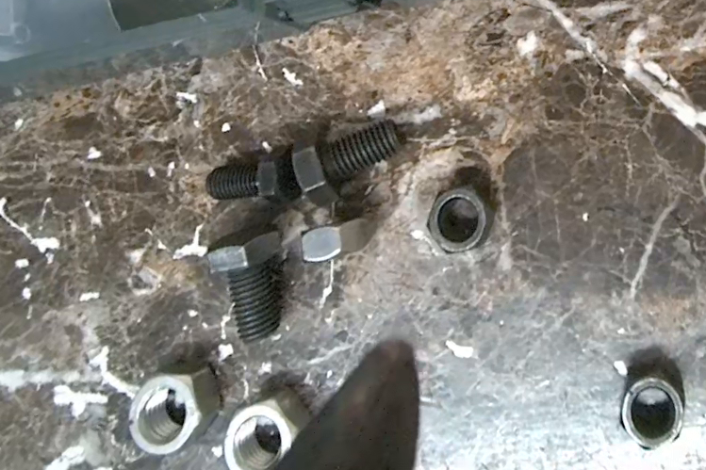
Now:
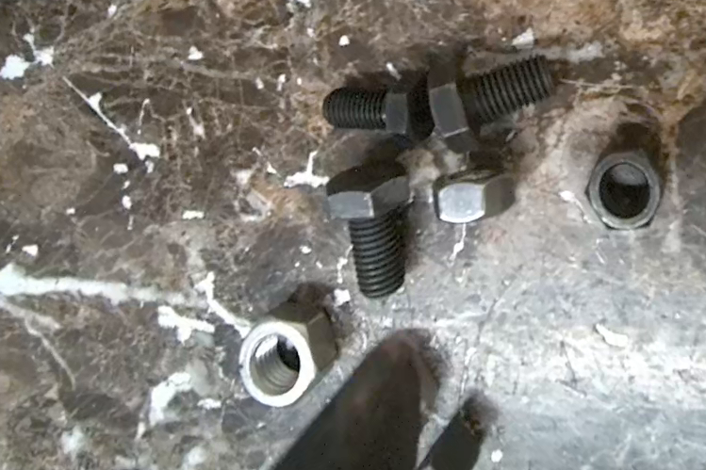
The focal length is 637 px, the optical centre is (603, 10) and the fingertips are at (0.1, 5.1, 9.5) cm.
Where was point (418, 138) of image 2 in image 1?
[288, 200]
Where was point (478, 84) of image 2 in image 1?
[335, 147]
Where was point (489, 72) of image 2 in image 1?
[346, 137]
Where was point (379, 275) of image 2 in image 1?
[255, 321]
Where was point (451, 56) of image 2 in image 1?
[317, 130]
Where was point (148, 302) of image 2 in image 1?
[44, 384]
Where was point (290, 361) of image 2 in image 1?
[175, 415]
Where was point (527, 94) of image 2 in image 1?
[376, 151]
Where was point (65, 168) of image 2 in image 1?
out of view
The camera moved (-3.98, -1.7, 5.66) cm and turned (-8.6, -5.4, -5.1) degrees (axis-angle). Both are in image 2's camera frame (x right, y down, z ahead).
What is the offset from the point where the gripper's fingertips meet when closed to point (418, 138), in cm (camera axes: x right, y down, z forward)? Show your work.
In image 1: (288, 200)
Lens distortion: small, but non-square pixels can throw off triangulation
Depth by eye ≈ 18.7 cm
Right of the camera ≈ -5.4 cm
Down from the camera ≈ 3.5 cm
From the fingertips = (right, down, depth) − fingertips = (-5.4, 3.5, 18.7) − (0.1, 5.1, 9.5) = (-5.5, -1.6, 9.2) cm
Would closing now pinch that exact spot? no
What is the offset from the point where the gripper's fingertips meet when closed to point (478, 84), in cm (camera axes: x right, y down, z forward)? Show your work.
In image 1: (335, 147)
Lens distortion: small
Without the rotation = (335, 147) rotated by (8.6, 5.4, 5.1) degrees = (401, 26)
Parallax in x = 401 − 478 = -77 px
Pixels from centre = 401 − 603 = -202 px
Depth = (focal length × move right − pixels from centre × move ahead) ÷ parallax = (637 × (-3.98) − (-202) × 5.66) ÷ (-77) = (-2535.26 − (-1143.32)) ÷ (-77) = -1391.94 ÷ (-77) = 18.1 cm
Right of the camera = (x − centre x) × depth ÷ focal length = (478 − 603) × 18.1 ÷ 637 = -3.6 cm
Down from the camera = (y − centre y) × depth ÷ focal length = (84 − 10) × 18.1 ÷ 637 = 2.1 cm
From the fingertips = (right, down, depth) − fingertips = (-3.6, 2.1, 18.1) − (0.1, 5.1, 9.5) = (-3.7, -3.0, 8.6) cm
Would closing now pinch that exact spot? no
